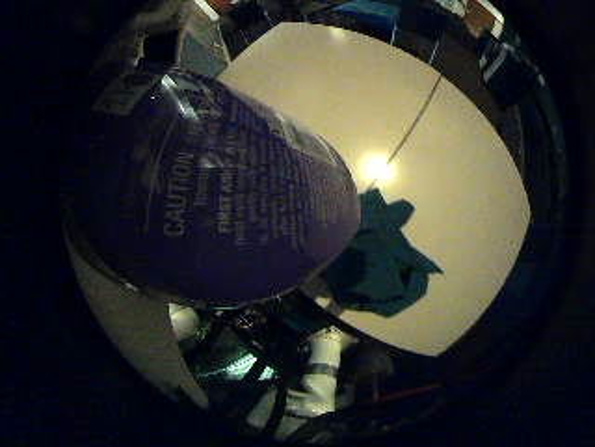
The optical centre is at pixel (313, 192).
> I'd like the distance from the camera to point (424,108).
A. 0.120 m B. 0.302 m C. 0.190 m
B
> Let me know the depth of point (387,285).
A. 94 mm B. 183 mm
B
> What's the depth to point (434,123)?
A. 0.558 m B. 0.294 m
B
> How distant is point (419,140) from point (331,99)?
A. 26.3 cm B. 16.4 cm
A
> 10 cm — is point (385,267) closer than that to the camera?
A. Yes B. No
B
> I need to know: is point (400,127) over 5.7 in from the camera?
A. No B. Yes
B
